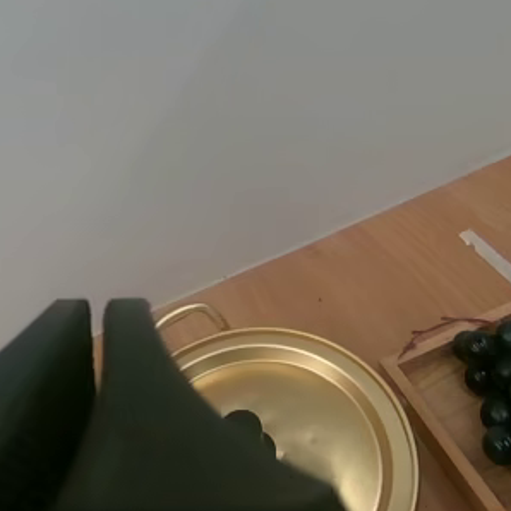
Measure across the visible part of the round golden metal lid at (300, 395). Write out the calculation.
Physical span ≈ 14.1 cm
Endpoints: (234, 331), (414, 507)
Span in the image = √((414 − 234)² + (507 − 331)²) = 252 px
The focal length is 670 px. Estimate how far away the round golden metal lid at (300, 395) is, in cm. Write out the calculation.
Distance from the camera = focal length × physical span / span in the image = 670 × 14.1 / 252 = 37.5 cm
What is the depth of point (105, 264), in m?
0.513
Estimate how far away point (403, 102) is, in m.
0.521
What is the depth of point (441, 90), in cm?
52.7
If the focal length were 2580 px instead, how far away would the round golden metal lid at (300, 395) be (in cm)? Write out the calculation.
Distance from the camera = focal length × physical span / span in the image = 2580 × 14.1 / 252 = 144.4 cm
